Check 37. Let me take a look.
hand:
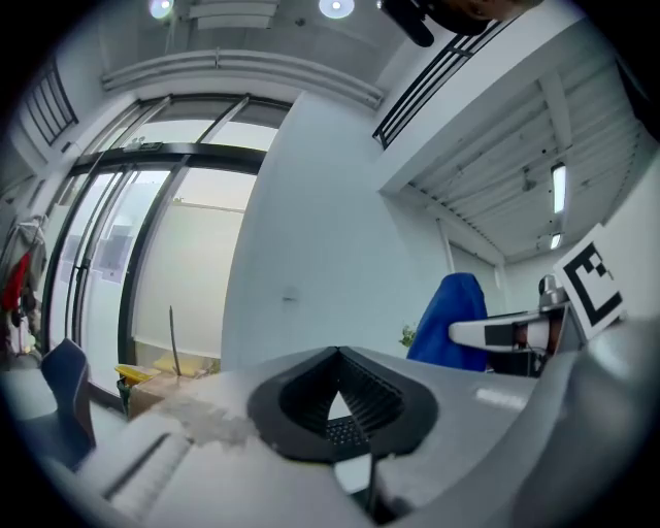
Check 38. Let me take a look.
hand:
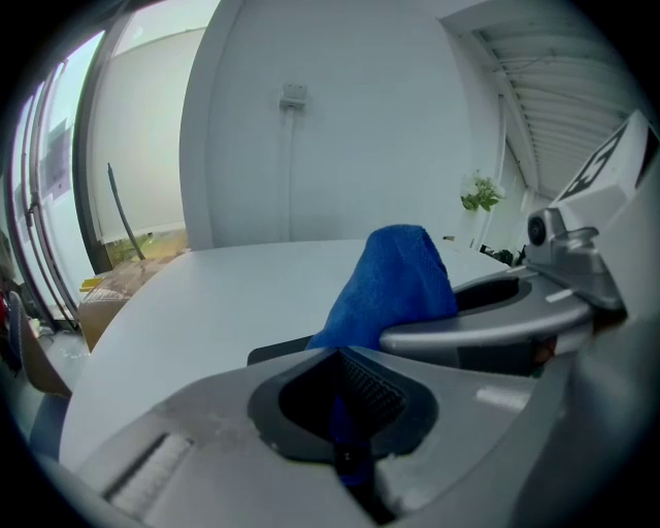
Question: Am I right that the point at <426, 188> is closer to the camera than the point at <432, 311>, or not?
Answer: Nope.

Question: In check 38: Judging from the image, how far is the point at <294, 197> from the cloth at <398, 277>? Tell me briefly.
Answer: About 0.55 m apart.

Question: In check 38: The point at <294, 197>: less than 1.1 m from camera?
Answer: Yep.

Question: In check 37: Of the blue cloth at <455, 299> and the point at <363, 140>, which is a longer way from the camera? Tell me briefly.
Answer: The point at <363, 140> is the farther one.

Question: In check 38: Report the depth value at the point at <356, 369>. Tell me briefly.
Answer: 0.08 m.

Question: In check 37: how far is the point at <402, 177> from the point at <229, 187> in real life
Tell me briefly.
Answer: That's roughly 1.76 m.

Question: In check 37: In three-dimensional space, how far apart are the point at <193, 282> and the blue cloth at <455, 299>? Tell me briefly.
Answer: About 1.49 m.

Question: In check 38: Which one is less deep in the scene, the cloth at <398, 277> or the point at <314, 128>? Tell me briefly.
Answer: It's the cloth at <398, 277>.

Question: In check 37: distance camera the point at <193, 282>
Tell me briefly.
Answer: About 0.97 m.

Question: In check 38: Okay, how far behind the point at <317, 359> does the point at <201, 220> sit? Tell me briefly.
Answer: Depth difference is 0.33 m.

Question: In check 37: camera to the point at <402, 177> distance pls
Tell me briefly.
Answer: It's roughly 1.37 m from the lens.

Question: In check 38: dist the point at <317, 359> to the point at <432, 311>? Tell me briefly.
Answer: Estimated: 0.07 m.

